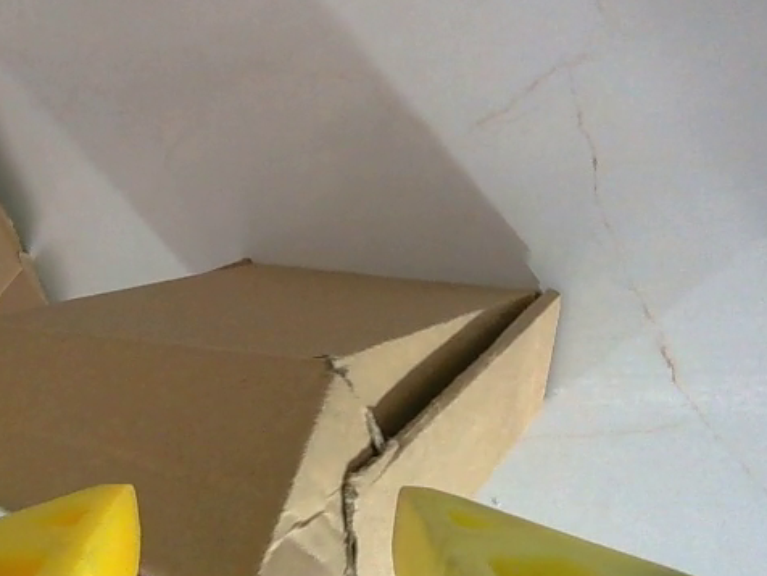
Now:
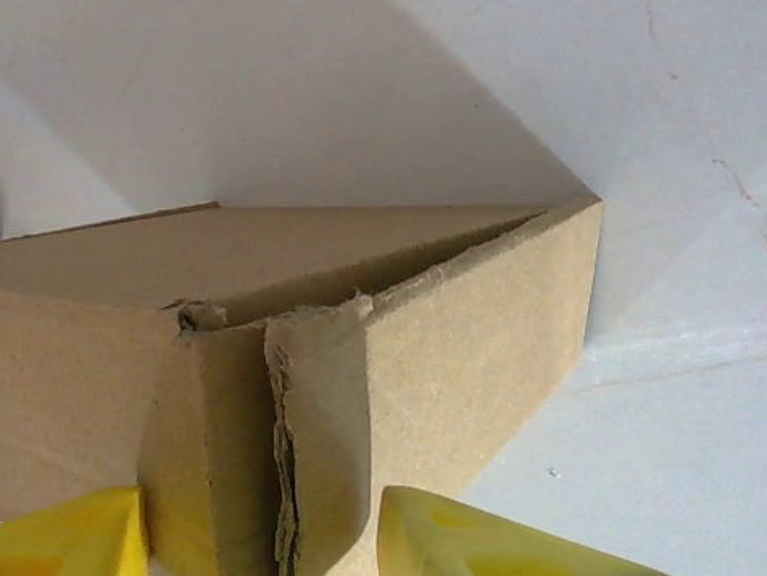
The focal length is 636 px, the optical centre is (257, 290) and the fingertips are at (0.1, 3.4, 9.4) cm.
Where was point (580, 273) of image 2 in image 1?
[542, 351]
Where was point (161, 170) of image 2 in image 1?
[198, 219]
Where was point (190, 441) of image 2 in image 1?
[287, 459]
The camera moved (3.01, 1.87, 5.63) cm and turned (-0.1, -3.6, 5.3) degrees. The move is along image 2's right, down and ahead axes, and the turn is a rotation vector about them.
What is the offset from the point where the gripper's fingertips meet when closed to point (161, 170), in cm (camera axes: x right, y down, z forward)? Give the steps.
Match in image 1: (198, 219)
Lens distortion: small
Corrected for the turn = (198, 219) rotated by (0.1, 3.6, -5.3) degrees = (232, 222)
Parallax in x = 232 − 161 = 71 px
Pixels from centre = 232 − 257 = -25 px
Depth = (focal length × move right − pixels from centre × move ahead) ÷ parallax = (636 × 3.01 − (-25) × 5.63) ÷ 71 = (1914.36 − (-140.75)) ÷ 71 = 2055.11 ÷ 71 = 28.9 cm
Right of the camera = (x − centre x) × depth ÷ focal length = (161 − 257) × 28.9 ÷ 636 = -4.4 cm
Down from the camera = (y − centre y) × depth ÷ focal length = (170 − 290) × 28.9 ÷ 636 = -5.5 cm
From the fingertips = (right, down, depth) − fingertips = (-4.4, -5.5, 28.9) − (0.1, 3.4, 9.4) = (-4.5, -8.9, 19.5) cm
Is that point where the fingertips would close? no
